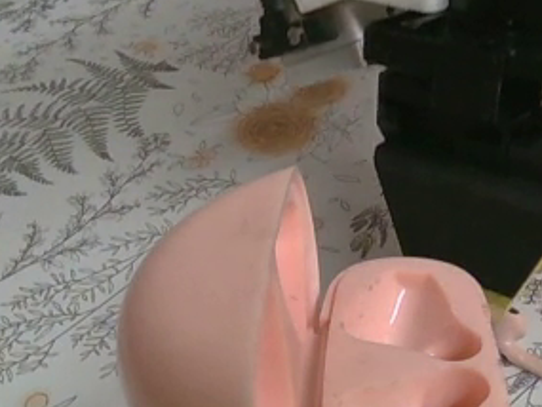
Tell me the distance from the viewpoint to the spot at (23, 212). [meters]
approximately 0.368 metres
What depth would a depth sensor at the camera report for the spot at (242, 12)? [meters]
approximately 0.497 metres
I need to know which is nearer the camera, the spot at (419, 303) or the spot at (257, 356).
the spot at (257, 356)
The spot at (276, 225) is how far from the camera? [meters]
approximately 0.077 metres
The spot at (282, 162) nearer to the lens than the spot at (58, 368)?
no
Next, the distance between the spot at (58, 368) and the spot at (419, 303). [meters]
approximately 0.230 metres
